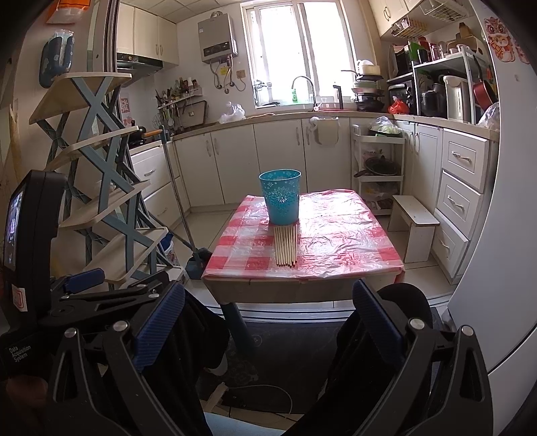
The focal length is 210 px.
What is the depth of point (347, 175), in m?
1.556
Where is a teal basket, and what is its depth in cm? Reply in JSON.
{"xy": [280, 185], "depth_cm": 60.7}
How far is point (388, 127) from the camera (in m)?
1.117
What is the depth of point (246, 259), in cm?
53.5
